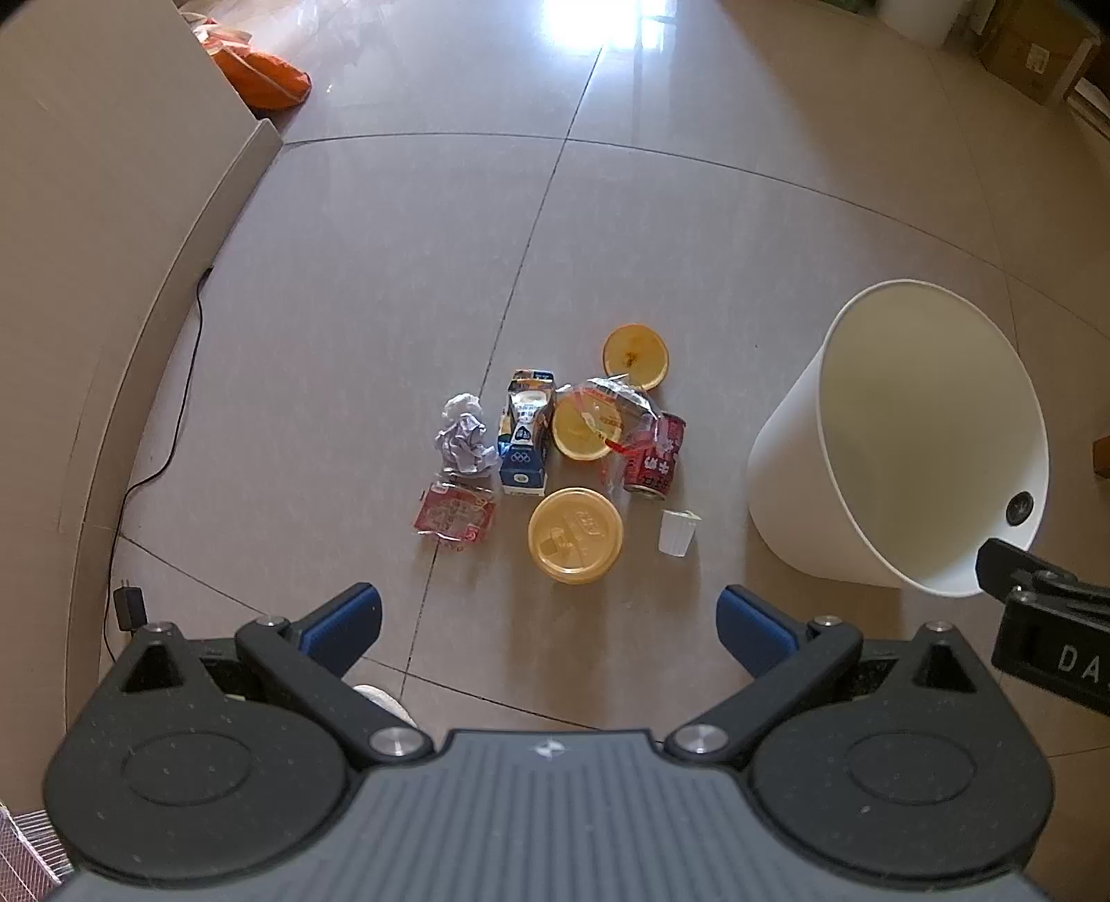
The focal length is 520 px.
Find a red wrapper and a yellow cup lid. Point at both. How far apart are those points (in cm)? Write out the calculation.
Red wrapper: at (455, 517), depth ~ 56.7 cm
Yellow cup lid: at (575, 532), depth ~ 43.7 cm
Offset across the image ~ 12.8 cm
Depth offset = 56.7 - 43.7 = 13.0 cm
Distance = sqrt(offset across the image**2 + depth offset**2) = sqrt(12.8**2 + 13.0**2) = 18.2 cm
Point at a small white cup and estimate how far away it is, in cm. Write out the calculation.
Position in the image: (678, 532)
Edge pixels: (674, 556), (682, 512)
Span in the image = sqrt((682 - 674)**2 + (556 - 512)**2) = 45 px
True span ~ 4.8 cm
Distance from the camera = focal length * true span / span in the image = 520 * 4.8 / 45 = 55.5 cm
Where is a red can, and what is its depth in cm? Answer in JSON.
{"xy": [656, 461], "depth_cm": 51.9}
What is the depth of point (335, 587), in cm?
57.1
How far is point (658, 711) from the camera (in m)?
0.509
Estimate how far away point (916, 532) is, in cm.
45.4
